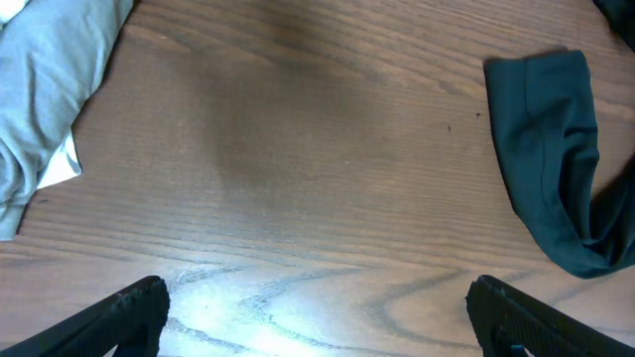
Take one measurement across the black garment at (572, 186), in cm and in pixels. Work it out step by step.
Actual span ≈ 24.8 cm
Edges: (532, 58), (600, 274)
Apparent span = √((600 - 532)² + (274 - 58)²) = 226 px
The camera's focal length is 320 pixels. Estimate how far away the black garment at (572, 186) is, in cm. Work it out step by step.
Depth = focal length × actual span / apparent span = 320 × 24.8 / 226 = 35.1 cm
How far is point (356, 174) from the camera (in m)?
0.305
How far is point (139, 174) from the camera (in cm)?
26.4
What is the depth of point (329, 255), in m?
0.296
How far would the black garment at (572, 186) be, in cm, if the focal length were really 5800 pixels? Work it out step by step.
Depth = focal length × actual span / apparent span = 5800 × 24.8 / 226 = 636.5 cm
